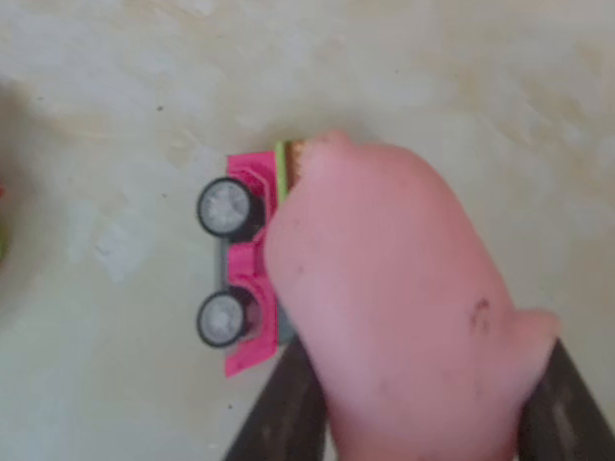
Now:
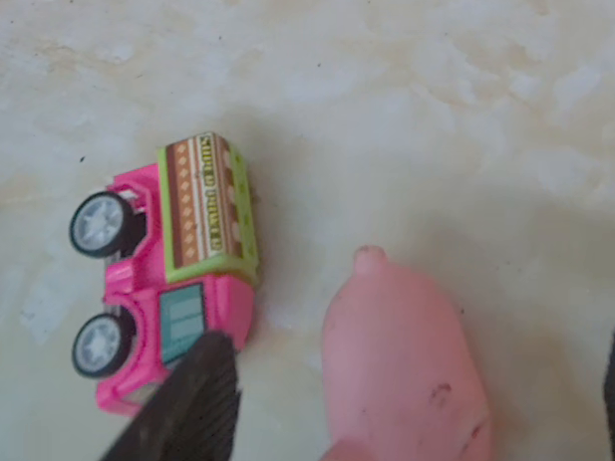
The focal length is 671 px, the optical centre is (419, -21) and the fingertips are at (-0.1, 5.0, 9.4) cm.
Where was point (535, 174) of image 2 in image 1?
[572, 218]
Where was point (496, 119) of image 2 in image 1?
[546, 162]
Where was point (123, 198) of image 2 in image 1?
[247, 187]
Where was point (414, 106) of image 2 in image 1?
[478, 132]
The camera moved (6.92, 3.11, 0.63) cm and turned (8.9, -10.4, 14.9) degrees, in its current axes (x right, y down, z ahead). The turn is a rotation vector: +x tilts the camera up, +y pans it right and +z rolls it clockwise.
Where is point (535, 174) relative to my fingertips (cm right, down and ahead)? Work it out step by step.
Same point in image 1: (572, 218)
Lens distortion: small
With the camera's turn undone = (572, 218) rotated by (-8.9, 10.4, -14.9) degrees = (803, 292)
Disparity in x = 803 - 535 = 268 px
Pixels from centre = 803 - 419 = 384 px
Depth = (focal length · move right - pixels from centre · move ahead) / disparity = (671 · 6.92 - 384 · 0.63) / 268 = (4643.32 - 241.92) / 268 = 4401.4 / 268 = 16.4 cm
Right of the camera ≈ 2.9 cm
Down from the camera ≈ 4.5 cm
From the fingertips = (right, down, depth) - fingertips = (2.9, 4.5, 16.4) - (-0.1, 5.0, 9.4) = (3.0, -0.5, 7.0) cm
Between the fingers? no
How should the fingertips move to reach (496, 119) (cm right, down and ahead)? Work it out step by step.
Same point in image 1: (546, 162)
Lens distortion: small
With the camera's turn undone = (546, 162) rotated by (-8.9, 10.4, -14.9) degrees = (752, 233)
Disparity in x = 752 - 496 = 256 px
Pixels from centre = 752 - 419 = 333 px
Depth = (focal length · move right - pixels from centre · move ahead) / disparity = (671 · 6.92 - 333 · 0.63) / 256 = (4643.32 - 209.79) / 256 = 4433.53 / 256 = 17.3 cm
Right of the camera ≈ 2.0 cm
Down from the camera ≈ 3.4 cm
From the fingertips = (right, down, depth) - fingertips = (2.0, 3.4, 17.3) - (-0.1, 5.0, 9.4) = (2.1, -1.6, 7.9) cm
Between the fingers? no
